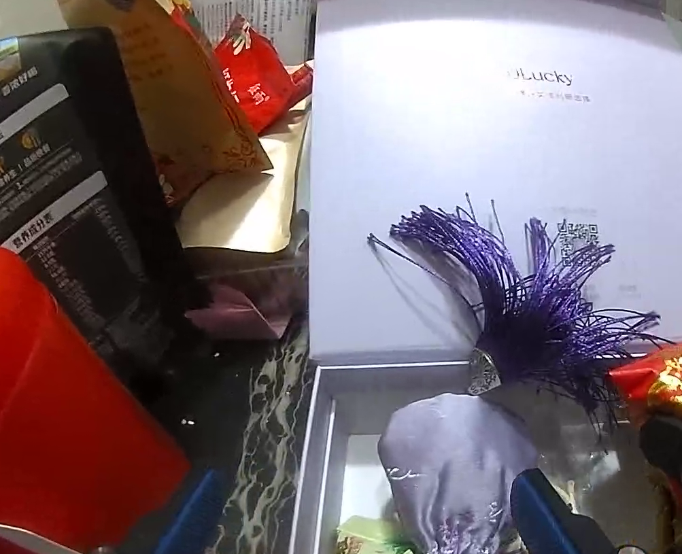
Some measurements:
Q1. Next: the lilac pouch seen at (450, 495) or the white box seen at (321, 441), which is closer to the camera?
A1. the lilac pouch

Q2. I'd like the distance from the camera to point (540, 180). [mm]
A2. roughly 160 millimeters

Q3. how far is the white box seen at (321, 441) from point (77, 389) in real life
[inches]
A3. roughly 3.6 inches

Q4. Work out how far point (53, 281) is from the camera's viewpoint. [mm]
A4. roughly 162 millimeters

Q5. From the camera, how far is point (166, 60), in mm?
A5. roughly 168 millimeters

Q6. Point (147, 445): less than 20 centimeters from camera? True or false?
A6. true

